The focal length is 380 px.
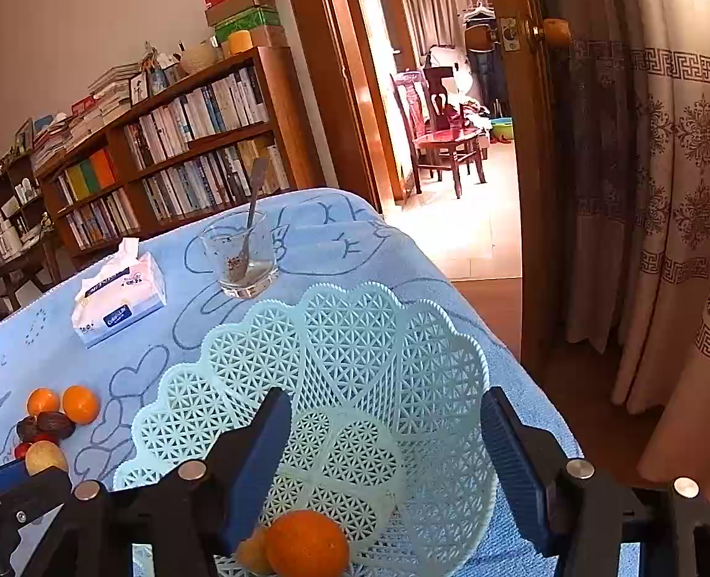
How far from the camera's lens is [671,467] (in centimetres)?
52.2

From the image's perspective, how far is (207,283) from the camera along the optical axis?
1.459 feet

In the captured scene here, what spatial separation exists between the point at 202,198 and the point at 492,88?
374.6cm

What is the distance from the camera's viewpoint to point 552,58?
0.682 metres

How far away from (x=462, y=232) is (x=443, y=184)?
85.5 centimetres

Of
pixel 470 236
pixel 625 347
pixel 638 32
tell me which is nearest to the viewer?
pixel 638 32

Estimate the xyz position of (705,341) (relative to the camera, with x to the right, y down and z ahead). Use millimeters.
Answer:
(538, 78, 399)

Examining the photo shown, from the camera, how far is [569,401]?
0.903m

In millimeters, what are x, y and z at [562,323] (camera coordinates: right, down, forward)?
(642, 105, 1062)

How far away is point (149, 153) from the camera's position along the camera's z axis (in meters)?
1.381

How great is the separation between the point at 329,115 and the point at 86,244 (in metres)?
1.565

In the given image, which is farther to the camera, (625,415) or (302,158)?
(302,158)

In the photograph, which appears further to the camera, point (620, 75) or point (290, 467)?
point (620, 75)

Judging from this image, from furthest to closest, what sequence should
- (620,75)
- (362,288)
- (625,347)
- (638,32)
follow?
1. (625,347)
2. (620,75)
3. (638,32)
4. (362,288)

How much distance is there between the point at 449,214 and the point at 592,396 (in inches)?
65.89

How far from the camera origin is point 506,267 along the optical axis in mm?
1721

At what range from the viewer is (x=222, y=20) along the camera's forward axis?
103.0 centimetres

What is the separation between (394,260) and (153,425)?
0.241 meters

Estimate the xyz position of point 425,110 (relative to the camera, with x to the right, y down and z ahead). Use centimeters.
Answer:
(53.3, -139.7, 273.9)

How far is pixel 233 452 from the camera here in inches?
3.27

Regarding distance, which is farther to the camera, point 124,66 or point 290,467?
point 124,66

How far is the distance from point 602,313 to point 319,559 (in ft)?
3.488

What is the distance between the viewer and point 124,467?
0.586 ft
